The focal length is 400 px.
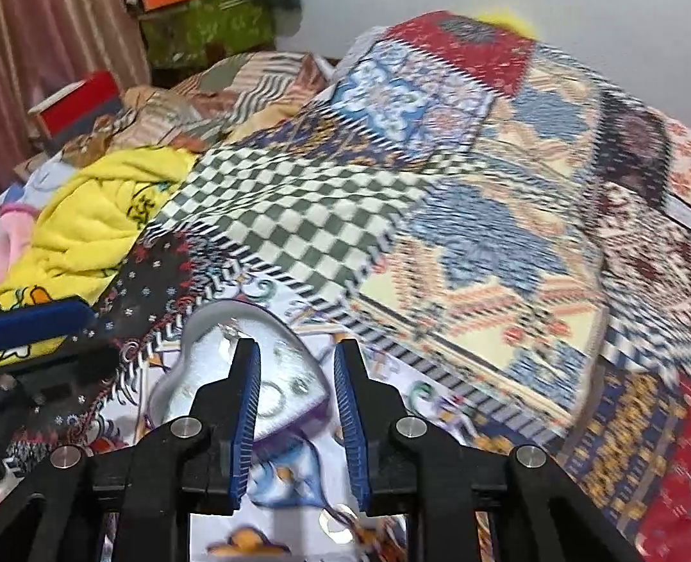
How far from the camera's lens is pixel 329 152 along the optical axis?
0.49 meters

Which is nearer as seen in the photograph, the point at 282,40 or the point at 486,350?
the point at 486,350

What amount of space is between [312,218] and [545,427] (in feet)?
0.72

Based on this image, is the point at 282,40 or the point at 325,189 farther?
the point at 282,40

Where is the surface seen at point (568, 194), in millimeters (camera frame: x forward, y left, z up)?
(460, -301, 108)

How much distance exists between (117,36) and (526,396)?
187.9 cm

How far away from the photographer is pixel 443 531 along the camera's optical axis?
2.16 inches

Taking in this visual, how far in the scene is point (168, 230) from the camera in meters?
0.33

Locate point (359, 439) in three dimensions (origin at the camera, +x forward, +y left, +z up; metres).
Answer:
(0.083, -0.004, -0.035)

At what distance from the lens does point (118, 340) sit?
0.27m

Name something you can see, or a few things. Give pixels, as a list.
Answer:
- small ring [334,522]

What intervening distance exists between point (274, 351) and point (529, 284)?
6.95 inches

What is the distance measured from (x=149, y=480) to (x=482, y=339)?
0.21 m

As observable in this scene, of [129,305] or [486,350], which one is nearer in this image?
[486,350]

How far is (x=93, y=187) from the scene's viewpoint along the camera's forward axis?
43.4cm

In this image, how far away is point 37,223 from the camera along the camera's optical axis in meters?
0.43

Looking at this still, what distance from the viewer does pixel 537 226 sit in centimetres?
33.5

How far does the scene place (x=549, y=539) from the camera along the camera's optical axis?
0.05 m
